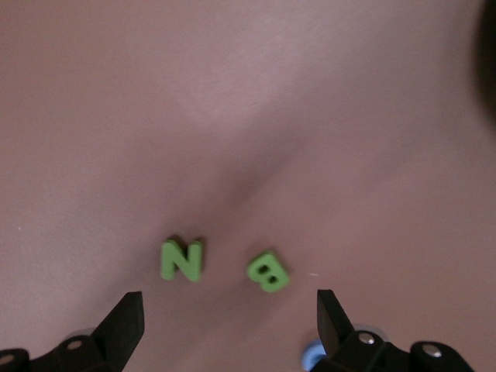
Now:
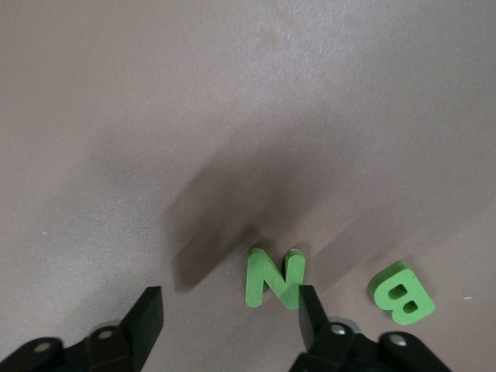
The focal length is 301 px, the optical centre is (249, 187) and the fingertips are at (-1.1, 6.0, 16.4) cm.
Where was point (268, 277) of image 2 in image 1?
[176, 258]
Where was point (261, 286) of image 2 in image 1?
[171, 265]
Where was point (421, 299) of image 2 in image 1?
[280, 274]
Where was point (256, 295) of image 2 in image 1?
[168, 272]
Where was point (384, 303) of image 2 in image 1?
[254, 277]
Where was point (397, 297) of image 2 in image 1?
[263, 273]
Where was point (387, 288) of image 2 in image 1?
[256, 267]
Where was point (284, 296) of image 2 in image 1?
[188, 272]
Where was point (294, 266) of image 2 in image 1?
[194, 252]
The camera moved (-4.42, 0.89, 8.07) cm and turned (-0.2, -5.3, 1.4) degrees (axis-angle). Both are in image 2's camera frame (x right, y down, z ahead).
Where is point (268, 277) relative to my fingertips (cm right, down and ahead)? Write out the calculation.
In image 1: (176, 258)
Lens distortion: small
Corrected for the turn = (176, 258) rotated by (0.2, 5.3, -1.4) degrees = (207, 257)
Shift in x = 207 - 268 = -61 px
Pixels from centre = 207 - 249 = -42 px
Depth = (focal length * move right - pixels from centre * move ahead) / shift = (301 * (-4.42) - (-42) * 8.07) / (-61) = (-1330.42 - (-338.94)) / (-61) = -991.48 / (-61) = 16.3 cm
Right of the camera = (x - centre x) * depth / focal length = (268 - 249) * 16.3 / 301 = 1.0 cm
Down from the camera = (y - centre y) * depth / focal length = (277 - 187) * 16.3 / 301 = 4.9 cm
Offset = (right, down, depth) - fingertips = (1.0, 4.9, 16.3) - (-1.1, 6.0, 16.4) = (2.1, -1.1, -0.1) cm
Would the fingertips close on that exact spot? maybe
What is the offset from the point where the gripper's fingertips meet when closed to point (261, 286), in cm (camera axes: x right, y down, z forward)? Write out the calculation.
In image 1: (171, 265)
Lens distortion: small
Corrected for the turn = (171, 265) rotated by (0.2, 5.3, -1.4) degrees = (202, 264)
Shift in x = 202 - 261 = -59 px
Pixels from centre = 202 - 249 = -47 px
Depth = (focal length * move right - pixels from centre * move ahead) / shift = (301 * (-4.42) - (-47) * 8.07) / (-59) = (-1330.42 - (-379.29)) / (-59) = -951.13 / (-59) = 16.1 cm
Right of the camera = (x - centre x) * depth / focal length = (261 - 249) * 16.1 / 301 = 0.6 cm
Down from the camera = (y - centre y) * depth / focal length = (286 - 187) * 16.1 / 301 = 5.3 cm
Offset = (right, down, depth) - fingertips = (0.6, 5.3, 16.1) - (-1.1, 6.0, 16.4) = (1.7, -0.7, -0.3) cm
Would the fingertips close on that exact spot? yes
